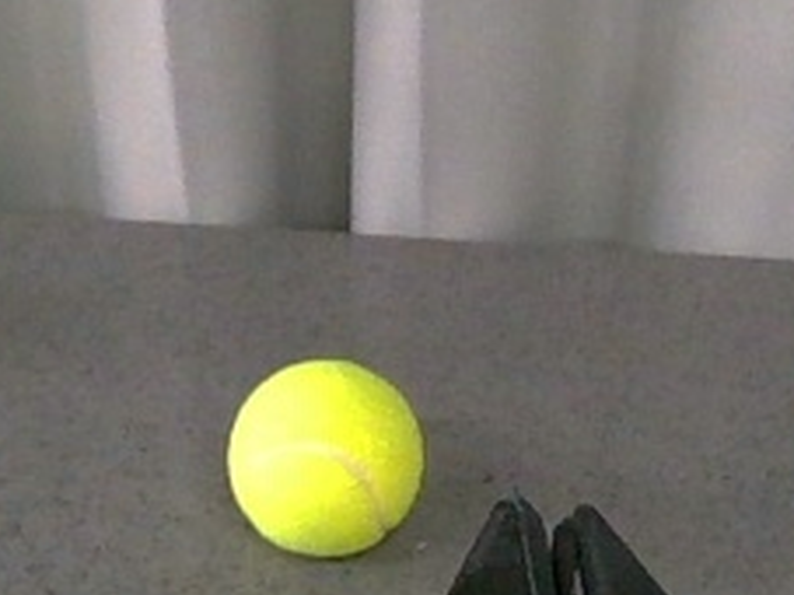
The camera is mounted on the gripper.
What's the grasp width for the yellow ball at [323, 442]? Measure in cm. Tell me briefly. It's about 6.6 cm across.
